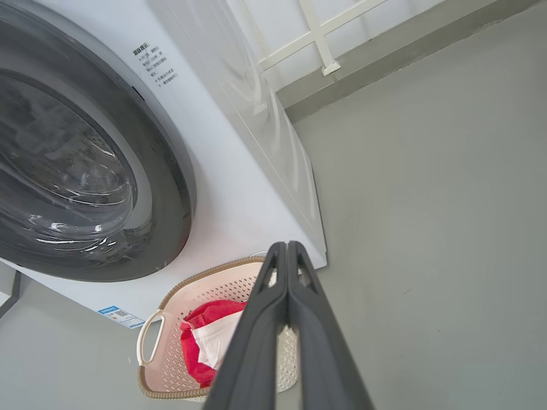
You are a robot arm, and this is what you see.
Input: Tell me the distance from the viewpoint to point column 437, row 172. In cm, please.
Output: 60.4
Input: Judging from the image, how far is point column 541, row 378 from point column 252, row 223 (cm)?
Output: 43.2
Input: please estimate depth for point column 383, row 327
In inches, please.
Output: 17.6
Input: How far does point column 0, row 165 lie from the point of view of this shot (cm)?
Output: 47.2
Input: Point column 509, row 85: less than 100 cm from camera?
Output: Yes
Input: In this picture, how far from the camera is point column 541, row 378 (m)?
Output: 0.311
